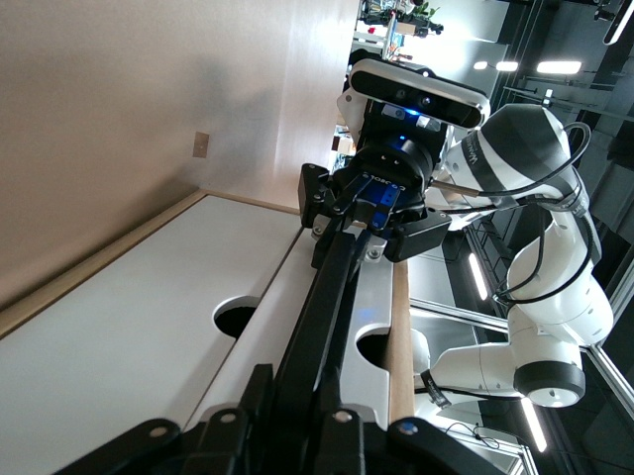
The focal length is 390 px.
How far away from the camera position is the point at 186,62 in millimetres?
311

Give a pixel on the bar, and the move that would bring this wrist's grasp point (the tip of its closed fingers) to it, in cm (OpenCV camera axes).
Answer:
(322,308), offset (1.1, -3.0, 2.1)

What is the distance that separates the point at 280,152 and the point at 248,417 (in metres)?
0.60

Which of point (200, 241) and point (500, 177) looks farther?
point (500, 177)

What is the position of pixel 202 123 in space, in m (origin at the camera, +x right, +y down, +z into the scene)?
(-0.111, -0.113, 0.363)

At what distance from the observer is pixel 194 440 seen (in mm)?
114

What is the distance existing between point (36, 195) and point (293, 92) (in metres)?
0.55

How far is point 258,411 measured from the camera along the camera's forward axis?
0.13 meters

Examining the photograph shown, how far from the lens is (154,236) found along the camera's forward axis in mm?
292

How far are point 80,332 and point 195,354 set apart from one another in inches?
2.35

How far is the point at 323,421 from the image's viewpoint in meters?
0.12

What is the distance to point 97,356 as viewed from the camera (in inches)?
7.11

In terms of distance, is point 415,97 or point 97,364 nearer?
point 97,364

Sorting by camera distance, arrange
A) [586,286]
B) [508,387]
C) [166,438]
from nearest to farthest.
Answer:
[166,438] < [586,286] < [508,387]

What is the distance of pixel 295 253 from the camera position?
0.30m

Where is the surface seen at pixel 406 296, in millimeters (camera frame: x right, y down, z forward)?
(59, 37, 262)

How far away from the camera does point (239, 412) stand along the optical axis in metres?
0.12

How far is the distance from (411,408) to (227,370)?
0.09m
